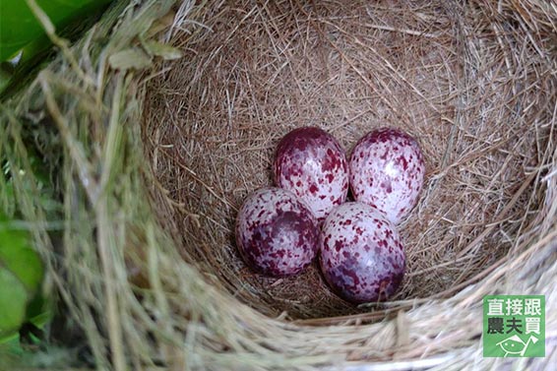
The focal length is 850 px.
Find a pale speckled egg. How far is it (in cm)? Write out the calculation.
Position in the image: (361, 253)
Edges: (343, 204), (377, 300)
Apparent span = √((377 − 343)² + (300 − 204)²) = 102 px
True span ≈ 2.1 cm
Depth = focal length × true span / apparent span = 850 × 2.1 / 102 = 17.5 cm
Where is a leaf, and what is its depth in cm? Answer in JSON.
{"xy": [129, 59], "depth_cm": 14.8}
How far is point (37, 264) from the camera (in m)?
0.145
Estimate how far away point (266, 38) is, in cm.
20.0
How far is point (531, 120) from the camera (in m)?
0.179
